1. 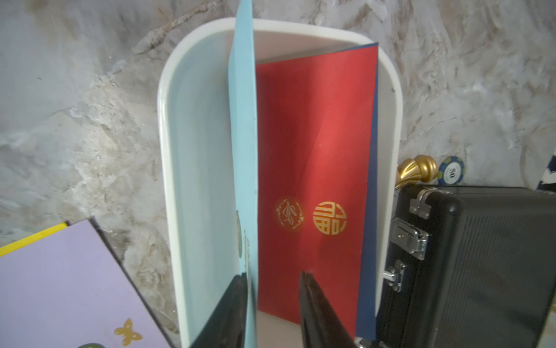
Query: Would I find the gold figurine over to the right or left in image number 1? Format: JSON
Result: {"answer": "right"}
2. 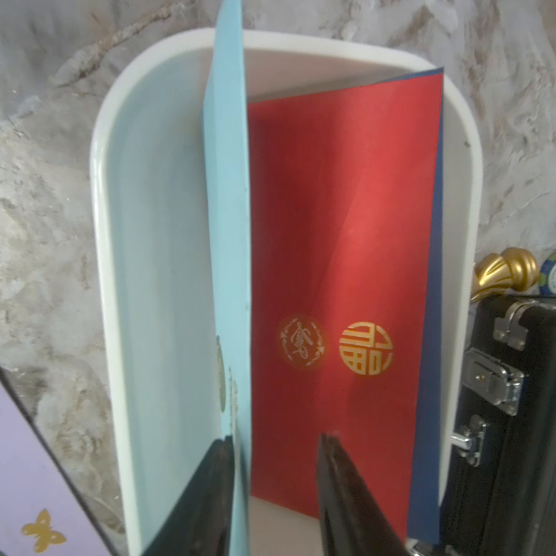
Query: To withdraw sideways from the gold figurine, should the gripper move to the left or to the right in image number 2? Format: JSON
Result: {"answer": "left"}
